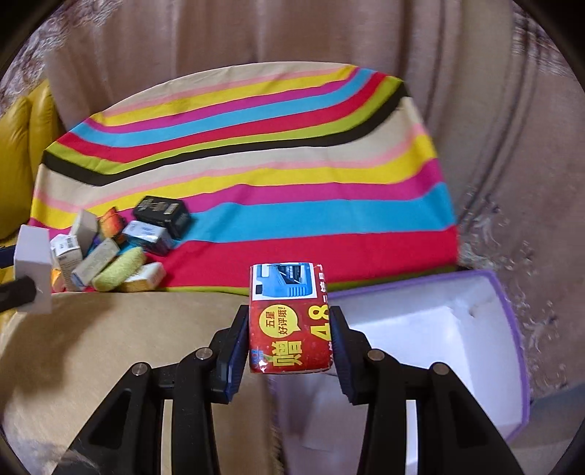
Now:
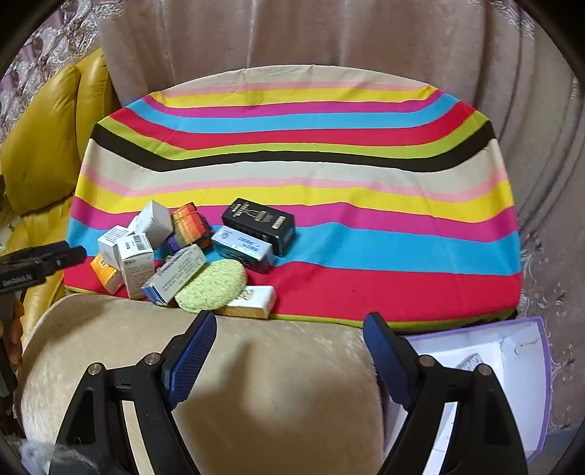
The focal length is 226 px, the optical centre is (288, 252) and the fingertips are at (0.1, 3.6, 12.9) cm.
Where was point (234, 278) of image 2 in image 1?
[131, 259]
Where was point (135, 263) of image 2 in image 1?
[66, 258]
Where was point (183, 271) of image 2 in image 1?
[98, 260]
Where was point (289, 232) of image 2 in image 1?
[182, 217]
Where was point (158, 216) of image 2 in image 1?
[85, 221]
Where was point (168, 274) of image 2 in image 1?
[86, 263]
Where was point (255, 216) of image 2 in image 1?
[154, 207]
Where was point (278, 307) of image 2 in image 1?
[168, 281]
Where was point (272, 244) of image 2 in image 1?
[167, 228]
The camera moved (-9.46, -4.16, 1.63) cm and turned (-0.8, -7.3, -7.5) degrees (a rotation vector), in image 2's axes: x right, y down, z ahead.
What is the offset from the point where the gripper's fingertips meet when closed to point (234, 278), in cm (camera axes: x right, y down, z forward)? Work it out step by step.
Same point in image 1: (131, 259)
Lens distortion: too large to triangulate
Estimated depth ≈ 20.9 cm
Right of the camera = (x - centre x) * depth / focal length = (234 - 288) * 20.9 / 226 = -5.0 cm
Down from the camera = (y - centre y) * depth / focal length = (278 - 252) * 20.9 / 226 = 2.4 cm
From the fingertips = (right, down, depth) - fingertips = (-5.0, 2.4, 20.9) - (0.1, 3.6, 12.9) = (-5.1, -1.2, 8.0) cm
Between the fingers? no
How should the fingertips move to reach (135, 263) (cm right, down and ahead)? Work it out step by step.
Same point in image 1: (66, 258)
Lens distortion: too large to triangulate
Estimated depth ≈ 20.2 cm
Right of the camera ≈ -16.5 cm
Down from the camera ≈ 1.1 cm
From the fingertips = (right, down, depth) - fingertips = (-16.5, 1.1, 20.2) - (0.1, 3.6, 12.9) = (-16.6, -2.5, 7.3) cm
Between the fingers? no
